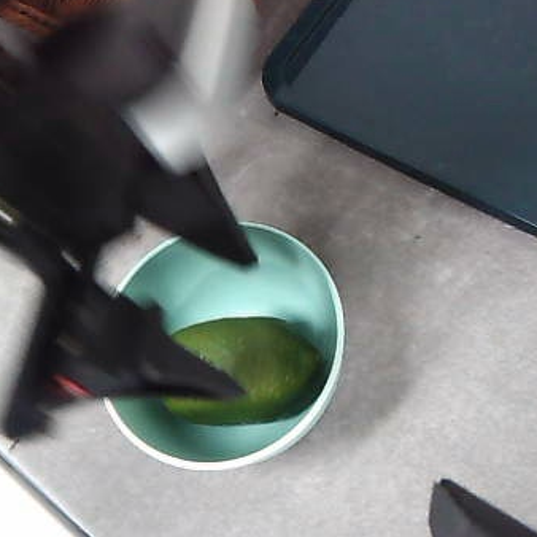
[INFO] the bowl at (301, 296) horizontal offset from tool tip: 4.6 centimeters to the right
[INFO] the bowl at (301, 296) forward offset from the fingertips along the approach axis: 23.9 centimeters
